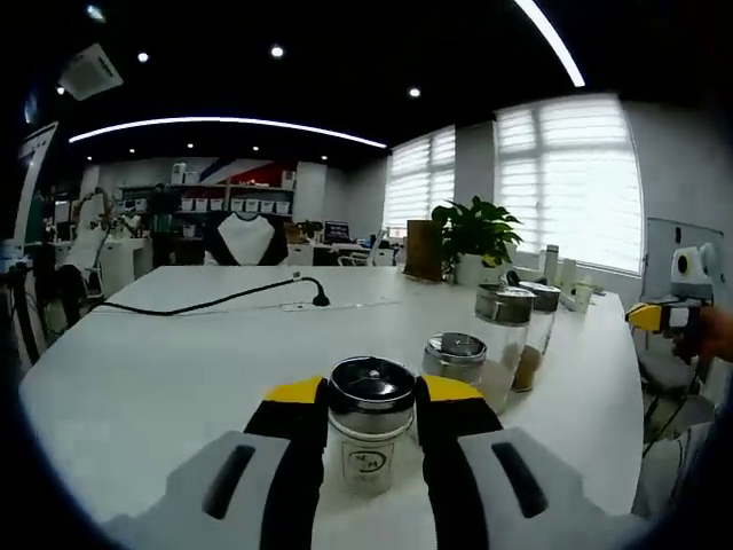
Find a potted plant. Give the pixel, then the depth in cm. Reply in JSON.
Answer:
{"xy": [475, 235], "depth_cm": 86.3}

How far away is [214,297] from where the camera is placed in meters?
0.458

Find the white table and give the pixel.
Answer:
[172, 367]

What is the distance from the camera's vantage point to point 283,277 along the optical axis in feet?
2.529

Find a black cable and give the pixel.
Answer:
(227, 299)

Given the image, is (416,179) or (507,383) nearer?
(507,383)

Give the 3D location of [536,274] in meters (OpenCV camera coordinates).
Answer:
(0.746, 0.010, 0.930)

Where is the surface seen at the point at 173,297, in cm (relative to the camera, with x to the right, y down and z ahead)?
(-45.9, 5.7, 40.7)

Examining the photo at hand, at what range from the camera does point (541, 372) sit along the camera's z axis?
10.00 inches

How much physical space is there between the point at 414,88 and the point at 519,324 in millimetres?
2809

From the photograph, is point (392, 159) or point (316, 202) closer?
point (392, 159)

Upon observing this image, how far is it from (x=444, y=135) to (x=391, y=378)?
3.726 metres

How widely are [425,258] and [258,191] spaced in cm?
447.6

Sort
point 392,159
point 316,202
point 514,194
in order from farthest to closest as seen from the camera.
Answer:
point 316,202
point 392,159
point 514,194

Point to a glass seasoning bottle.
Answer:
(369, 441)

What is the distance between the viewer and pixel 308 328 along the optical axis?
0.380 meters

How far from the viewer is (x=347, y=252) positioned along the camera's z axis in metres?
3.179

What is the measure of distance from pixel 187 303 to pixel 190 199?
484.2 cm

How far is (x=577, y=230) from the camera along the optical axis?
1617mm

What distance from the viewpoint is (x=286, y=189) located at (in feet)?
14.919

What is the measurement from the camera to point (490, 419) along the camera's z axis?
6.1 cm
